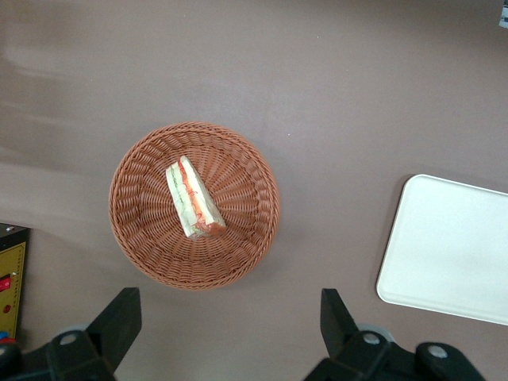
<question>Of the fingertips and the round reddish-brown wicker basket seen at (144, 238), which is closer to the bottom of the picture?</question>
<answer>the fingertips</answer>
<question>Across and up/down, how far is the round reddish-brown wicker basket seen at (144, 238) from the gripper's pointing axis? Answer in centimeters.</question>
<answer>left by 19.1, then down by 9.4</answer>
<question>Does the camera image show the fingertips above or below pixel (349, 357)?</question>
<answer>above</answer>
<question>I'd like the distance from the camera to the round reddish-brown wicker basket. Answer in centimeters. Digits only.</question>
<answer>56.4</answer>
